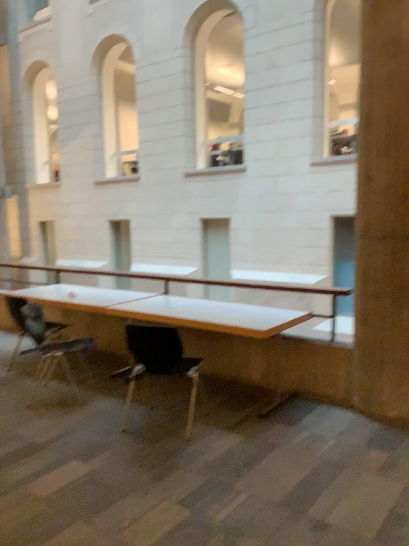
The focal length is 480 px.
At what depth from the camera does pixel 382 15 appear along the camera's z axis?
3353 millimetres

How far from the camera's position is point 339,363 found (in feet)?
12.8

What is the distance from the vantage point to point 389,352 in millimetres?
3555

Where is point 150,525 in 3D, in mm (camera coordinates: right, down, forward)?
(-273, 1279, 2446)

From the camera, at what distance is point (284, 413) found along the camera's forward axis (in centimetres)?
383

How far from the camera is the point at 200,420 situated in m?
3.72

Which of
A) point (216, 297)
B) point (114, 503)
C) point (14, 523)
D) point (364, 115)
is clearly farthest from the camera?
point (216, 297)

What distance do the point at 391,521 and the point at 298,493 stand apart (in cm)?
50

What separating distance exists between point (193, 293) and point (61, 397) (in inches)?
64.2

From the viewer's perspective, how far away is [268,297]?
4869mm

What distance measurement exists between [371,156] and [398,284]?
940 mm

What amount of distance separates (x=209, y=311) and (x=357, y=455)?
1623 mm

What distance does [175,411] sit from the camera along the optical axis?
3.89m

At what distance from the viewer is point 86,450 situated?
3.26 m

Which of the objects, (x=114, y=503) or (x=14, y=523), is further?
(x=114, y=503)

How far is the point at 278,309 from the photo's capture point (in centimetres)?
423

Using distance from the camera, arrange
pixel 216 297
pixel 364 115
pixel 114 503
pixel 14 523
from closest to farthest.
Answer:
pixel 14 523
pixel 114 503
pixel 364 115
pixel 216 297

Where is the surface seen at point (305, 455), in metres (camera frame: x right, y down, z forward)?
(0.66, 1.19, 3.15)

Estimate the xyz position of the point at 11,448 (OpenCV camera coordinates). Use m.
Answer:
(-1.32, 1.20, 3.30)

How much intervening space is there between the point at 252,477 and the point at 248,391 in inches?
57.7

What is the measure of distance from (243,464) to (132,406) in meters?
1.27

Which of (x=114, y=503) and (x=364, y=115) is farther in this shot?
(x=364, y=115)

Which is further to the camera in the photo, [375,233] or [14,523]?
[375,233]
